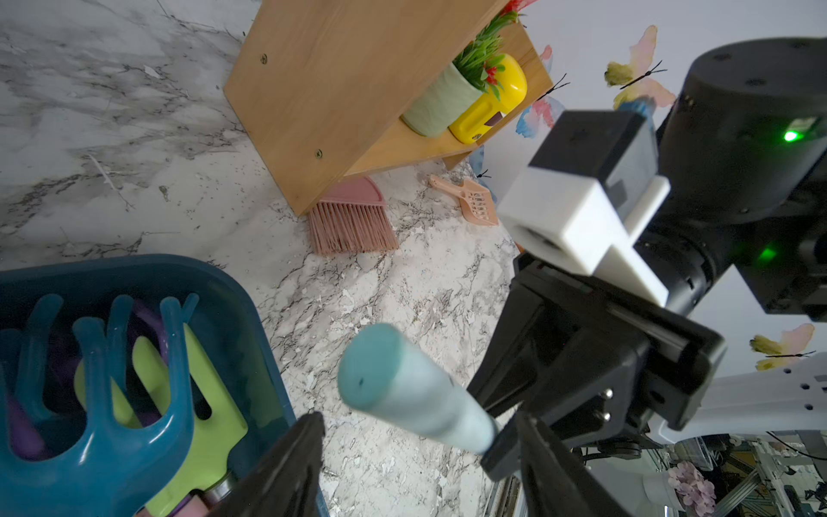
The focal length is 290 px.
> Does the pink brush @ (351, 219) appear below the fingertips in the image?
No.
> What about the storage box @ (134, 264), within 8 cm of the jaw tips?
No.
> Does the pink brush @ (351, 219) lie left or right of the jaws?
Left.
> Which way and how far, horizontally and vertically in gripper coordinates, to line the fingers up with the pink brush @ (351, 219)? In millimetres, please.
81 mm to the left / 29 mm down.
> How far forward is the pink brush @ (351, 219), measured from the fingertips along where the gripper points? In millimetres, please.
About 283 mm.
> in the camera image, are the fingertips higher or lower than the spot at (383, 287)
Lower.
